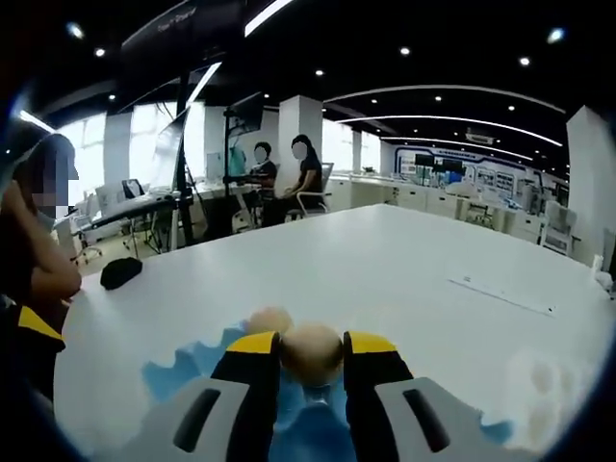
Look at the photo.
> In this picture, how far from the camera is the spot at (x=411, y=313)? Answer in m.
Approx. 0.22 m
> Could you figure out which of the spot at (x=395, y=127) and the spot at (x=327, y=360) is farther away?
The spot at (x=395, y=127)
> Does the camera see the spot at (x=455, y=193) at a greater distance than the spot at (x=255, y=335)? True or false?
True
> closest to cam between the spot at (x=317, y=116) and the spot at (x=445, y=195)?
The spot at (x=445, y=195)
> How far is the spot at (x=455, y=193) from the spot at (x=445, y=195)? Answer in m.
Approx. 0.23 m
